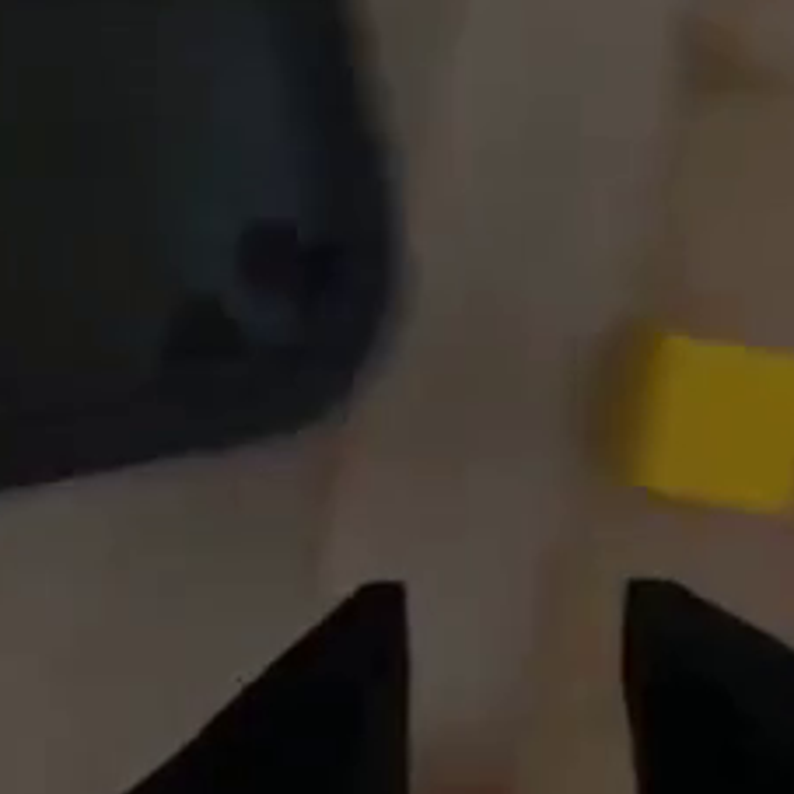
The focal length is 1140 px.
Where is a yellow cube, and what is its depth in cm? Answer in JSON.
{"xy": [725, 403], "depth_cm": 21.7}
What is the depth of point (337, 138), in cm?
23.2
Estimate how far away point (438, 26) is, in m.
0.230
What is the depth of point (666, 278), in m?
0.239
